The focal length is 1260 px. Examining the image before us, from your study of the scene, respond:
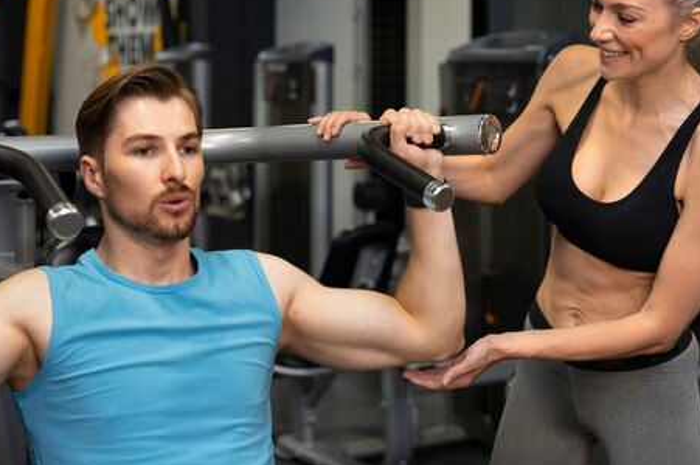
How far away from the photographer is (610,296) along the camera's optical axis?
1.83m

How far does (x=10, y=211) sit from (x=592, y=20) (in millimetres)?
888

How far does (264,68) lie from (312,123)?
3759 mm

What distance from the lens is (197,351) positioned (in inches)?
56.7

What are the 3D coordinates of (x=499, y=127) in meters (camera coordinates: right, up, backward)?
(0.18, 0.13, -1.55)

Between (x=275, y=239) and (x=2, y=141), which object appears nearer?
(x=2, y=141)

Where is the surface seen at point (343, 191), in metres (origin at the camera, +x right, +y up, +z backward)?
(-0.03, 0.21, -6.48)

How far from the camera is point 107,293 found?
1.44 metres

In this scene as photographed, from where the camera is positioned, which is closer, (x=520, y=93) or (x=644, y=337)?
(x=644, y=337)

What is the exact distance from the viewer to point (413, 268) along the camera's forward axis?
61.8 inches

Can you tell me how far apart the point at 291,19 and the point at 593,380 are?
5.50 m

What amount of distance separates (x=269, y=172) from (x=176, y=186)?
13.2 ft

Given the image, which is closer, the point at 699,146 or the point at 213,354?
the point at 213,354

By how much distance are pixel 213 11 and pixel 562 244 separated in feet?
17.7

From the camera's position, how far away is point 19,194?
5.69ft

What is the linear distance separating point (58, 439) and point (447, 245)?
52cm

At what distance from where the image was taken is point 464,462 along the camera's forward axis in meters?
4.32

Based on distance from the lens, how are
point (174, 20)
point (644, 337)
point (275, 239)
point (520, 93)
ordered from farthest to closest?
1. point (174, 20)
2. point (275, 239)
3. point (520, 93)
4. point (644, 337)

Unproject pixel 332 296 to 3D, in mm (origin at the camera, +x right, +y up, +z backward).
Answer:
(-22, -81, -1584)

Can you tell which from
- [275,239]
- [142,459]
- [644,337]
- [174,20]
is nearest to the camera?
[142,459]

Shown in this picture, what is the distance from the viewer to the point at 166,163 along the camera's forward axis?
4.75 ft

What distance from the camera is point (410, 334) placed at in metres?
1.57

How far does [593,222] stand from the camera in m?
1.76
